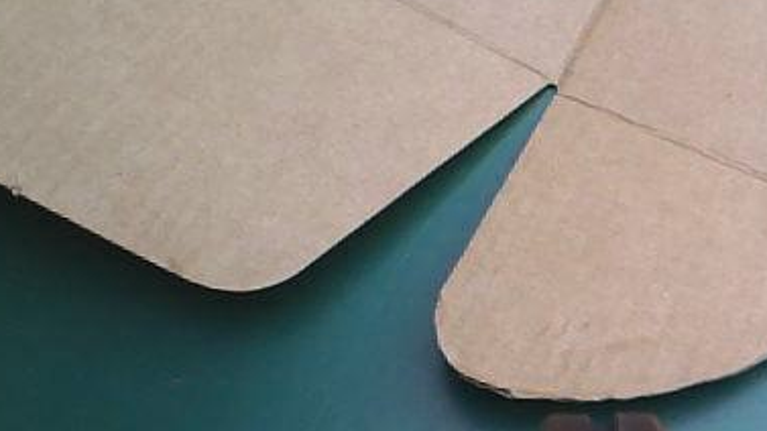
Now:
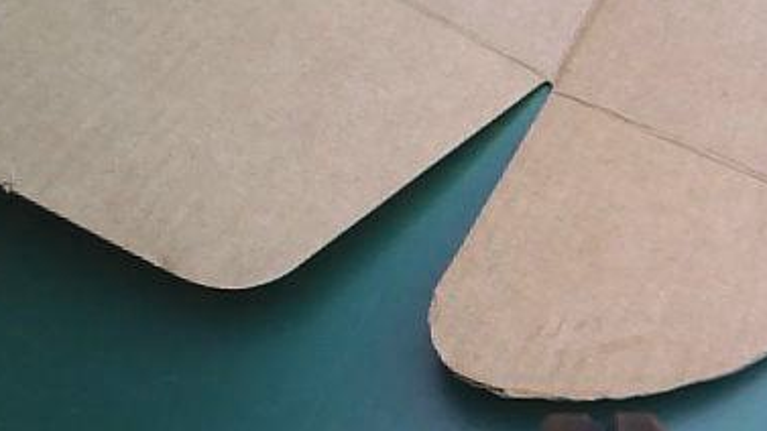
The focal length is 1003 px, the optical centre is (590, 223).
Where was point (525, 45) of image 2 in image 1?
[529, 48]
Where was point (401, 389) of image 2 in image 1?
[407, 390]
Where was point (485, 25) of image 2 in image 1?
[489, 28]
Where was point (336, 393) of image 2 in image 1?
[343, 394]
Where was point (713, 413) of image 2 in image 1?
[717, 413]
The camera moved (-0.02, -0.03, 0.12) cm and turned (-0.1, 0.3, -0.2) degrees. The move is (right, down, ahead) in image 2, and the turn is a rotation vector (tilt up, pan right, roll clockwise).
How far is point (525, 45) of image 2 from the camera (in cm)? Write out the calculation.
Match in image 1: (529, 48)
Lens distortion: small
Without the rotation = (529, 48) rotated by (0.1, -0.3, 0.2) degrees = (524, 46)
Disparity in x = 524 − 525 = -1 px, too small to triangulate
Estimated depth ≈ 27.2 cm
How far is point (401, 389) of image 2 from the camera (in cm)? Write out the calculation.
Match in image 1: (407, 390)
Lens distortion: small
Without the rotation = (407, 390) rotated by (0.1, -0.3, 0.2) degrees = (401, 388)
Disparity in y = 388 − 389 = -1 px, too small to triangulate
Estimated depth ≈ 22.9 cm
